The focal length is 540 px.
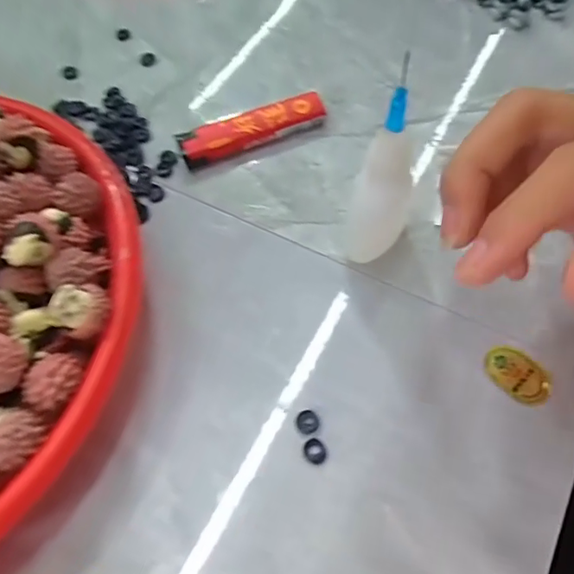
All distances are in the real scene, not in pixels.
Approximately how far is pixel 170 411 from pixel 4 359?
0.208 ft

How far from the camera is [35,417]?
185 mm

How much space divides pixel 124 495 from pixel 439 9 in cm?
32.3

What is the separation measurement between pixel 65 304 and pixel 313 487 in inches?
4.42

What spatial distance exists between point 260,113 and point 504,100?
14.2 centimetres

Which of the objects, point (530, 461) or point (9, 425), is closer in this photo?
point (9, 425)

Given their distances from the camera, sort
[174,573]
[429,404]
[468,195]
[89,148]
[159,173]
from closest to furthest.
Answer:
1. [468,195]
2. [174,573]
3. [429,404]
4. [89,148]
5. [159,173]

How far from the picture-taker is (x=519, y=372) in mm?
218

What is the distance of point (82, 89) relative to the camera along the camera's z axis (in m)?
0.30

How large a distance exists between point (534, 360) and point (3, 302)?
210 mm

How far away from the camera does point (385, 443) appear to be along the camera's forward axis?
0.21 meters

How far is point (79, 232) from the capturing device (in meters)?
0.22

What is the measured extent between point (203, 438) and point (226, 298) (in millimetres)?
61

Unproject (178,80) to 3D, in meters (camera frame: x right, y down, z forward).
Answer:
(-0.062, -0.118, 0.307)

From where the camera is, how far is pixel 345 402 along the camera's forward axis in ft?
0.71

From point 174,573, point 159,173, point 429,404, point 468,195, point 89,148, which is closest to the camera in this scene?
point 468,195

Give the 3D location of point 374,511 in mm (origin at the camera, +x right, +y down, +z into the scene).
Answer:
(32, 81, 195)

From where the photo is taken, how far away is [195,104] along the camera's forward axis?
29.9 centimetres

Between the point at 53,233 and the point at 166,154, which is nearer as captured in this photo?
the point at 53,233

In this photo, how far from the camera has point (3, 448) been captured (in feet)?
0.58

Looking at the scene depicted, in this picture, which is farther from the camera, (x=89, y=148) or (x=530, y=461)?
(x=89, y=148)

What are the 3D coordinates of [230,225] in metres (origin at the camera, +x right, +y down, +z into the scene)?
(-0.027, -0.029, 0.256)

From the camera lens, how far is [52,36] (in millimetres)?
322
